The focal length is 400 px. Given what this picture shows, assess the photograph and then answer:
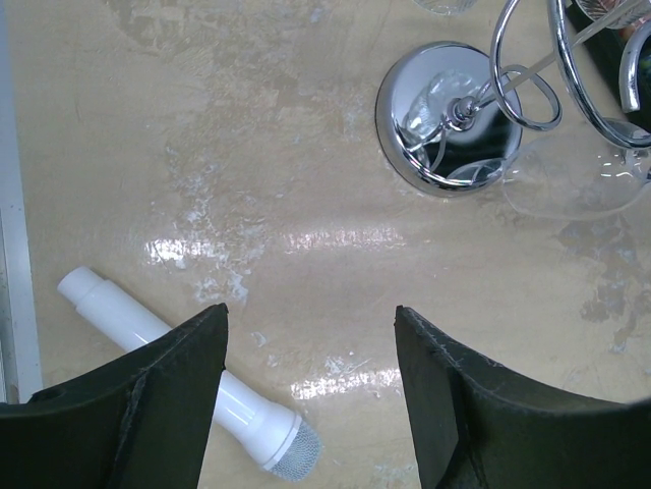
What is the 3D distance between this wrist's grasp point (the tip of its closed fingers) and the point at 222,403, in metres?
0.186

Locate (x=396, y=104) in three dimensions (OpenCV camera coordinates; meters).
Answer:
(0.057, -0.128, 0.354)

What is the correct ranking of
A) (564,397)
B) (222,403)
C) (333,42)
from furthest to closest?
(333,42) > (222,403) > (564,397)

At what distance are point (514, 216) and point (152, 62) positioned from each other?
14.27 inches

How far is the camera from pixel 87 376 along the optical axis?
0.083 m

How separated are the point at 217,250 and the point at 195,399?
233 millimetres

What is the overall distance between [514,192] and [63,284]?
405 millimetres

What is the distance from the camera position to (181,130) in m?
0.328

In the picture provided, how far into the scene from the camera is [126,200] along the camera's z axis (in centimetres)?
31.6

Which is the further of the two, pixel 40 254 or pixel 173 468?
pixel 40 254

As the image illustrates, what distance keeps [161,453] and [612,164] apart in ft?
1.036

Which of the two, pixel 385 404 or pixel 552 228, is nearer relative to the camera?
pixel 385 404

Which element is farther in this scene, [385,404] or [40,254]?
[385,404]

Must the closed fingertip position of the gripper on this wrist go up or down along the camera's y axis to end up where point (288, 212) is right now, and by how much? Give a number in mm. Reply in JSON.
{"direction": "up", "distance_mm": 55}

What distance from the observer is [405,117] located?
35.5 cm

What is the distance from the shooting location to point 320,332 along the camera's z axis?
0.350m

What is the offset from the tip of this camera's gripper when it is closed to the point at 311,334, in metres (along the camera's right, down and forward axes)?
(-0.010, 0.052, 0.200)

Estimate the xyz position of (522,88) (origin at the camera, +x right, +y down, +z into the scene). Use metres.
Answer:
(0.197, -0.165, 0.407)

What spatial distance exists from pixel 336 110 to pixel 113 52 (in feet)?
0.619

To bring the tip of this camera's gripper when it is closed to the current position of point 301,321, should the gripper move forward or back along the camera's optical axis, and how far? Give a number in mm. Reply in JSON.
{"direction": "forward", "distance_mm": 198}

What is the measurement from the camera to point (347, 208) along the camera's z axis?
0.360m

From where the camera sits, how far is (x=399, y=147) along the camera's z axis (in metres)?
0.357

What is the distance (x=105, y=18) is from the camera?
1.040 feet

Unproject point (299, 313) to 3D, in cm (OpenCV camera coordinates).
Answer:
(-2.8, 5.7, 34.6)

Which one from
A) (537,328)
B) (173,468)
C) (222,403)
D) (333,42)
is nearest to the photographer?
(173,468)

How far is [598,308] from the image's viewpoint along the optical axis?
42.1 cm

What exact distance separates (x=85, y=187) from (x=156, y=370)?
28.2cm
